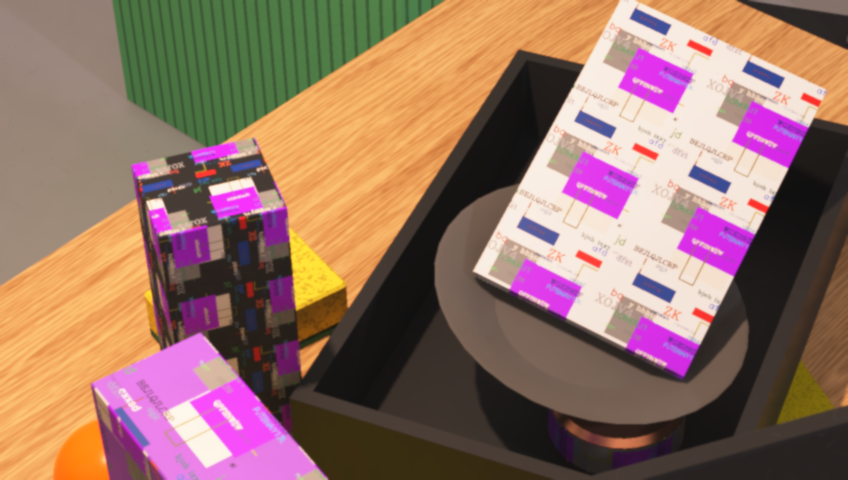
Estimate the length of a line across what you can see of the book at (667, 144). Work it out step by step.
Physical span ≈ 21.2 cm
Edge pixels: (577, 326), (719, 41)
Apparent span = √((719 − 577)² + (326 − 41)²) = 318 px
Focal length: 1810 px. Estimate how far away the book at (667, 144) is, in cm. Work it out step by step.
Distance from the camera = focal length × physical span ÷ apparent span = 1810 × 21.2 ÷ 318 = 120.7 cm
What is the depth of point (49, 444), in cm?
114.4
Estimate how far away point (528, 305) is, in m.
1.140
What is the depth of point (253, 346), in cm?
105.3
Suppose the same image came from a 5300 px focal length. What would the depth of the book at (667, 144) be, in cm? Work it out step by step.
Distance from the camera = focal length × physical span ÷ apparent span = 5300 × 21.2 ÷ 318 = 353.3 cm
